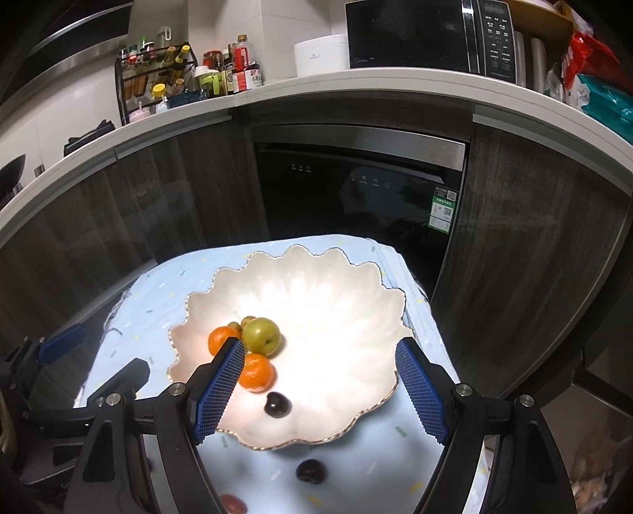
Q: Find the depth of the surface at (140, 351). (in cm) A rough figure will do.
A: around 30 cm
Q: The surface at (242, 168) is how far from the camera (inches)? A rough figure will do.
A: around 27 in
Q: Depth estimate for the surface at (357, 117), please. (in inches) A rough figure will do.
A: around 15 in
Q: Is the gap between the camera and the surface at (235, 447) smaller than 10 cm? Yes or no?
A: no
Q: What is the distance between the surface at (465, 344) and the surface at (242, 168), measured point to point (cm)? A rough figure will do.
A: around 81 cm
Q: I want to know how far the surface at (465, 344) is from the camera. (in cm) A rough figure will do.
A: around 49 cm
